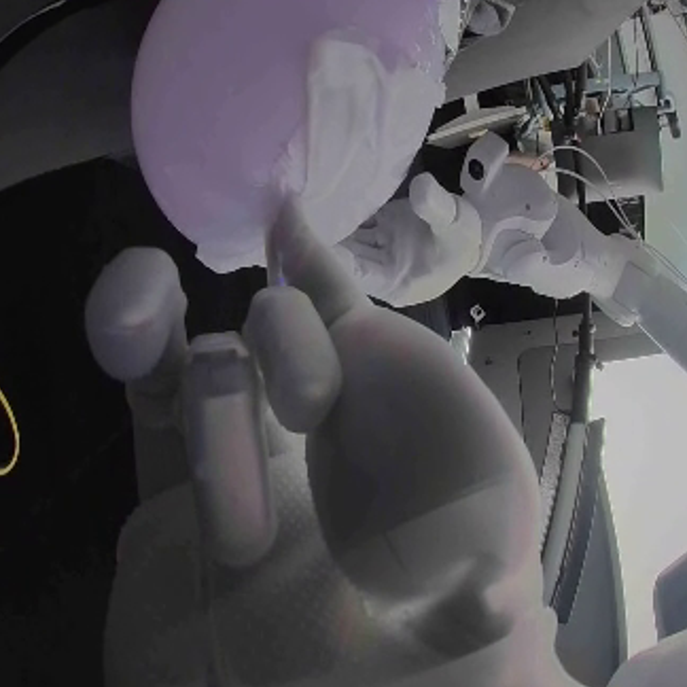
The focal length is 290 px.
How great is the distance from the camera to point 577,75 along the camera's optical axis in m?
0.418

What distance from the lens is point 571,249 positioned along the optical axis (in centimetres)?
27.0

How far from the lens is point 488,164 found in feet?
0.765

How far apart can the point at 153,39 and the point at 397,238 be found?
0.222 meters

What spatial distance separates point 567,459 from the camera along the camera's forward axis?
51.6 cm

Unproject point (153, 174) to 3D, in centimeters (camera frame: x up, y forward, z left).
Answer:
(7.0, 12.4, 10.4)

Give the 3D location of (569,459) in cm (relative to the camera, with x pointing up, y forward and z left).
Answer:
(-22.6, 51.4, -51.0)

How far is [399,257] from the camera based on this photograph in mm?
253

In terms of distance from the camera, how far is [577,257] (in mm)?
274

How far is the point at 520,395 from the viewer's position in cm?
191.8

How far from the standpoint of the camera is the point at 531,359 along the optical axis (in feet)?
6.833

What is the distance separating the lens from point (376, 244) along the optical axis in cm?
25.9

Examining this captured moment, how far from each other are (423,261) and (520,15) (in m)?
0.285

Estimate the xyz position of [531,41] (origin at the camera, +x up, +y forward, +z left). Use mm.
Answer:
(352, 266, -279)

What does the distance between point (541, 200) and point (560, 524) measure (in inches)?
21.45
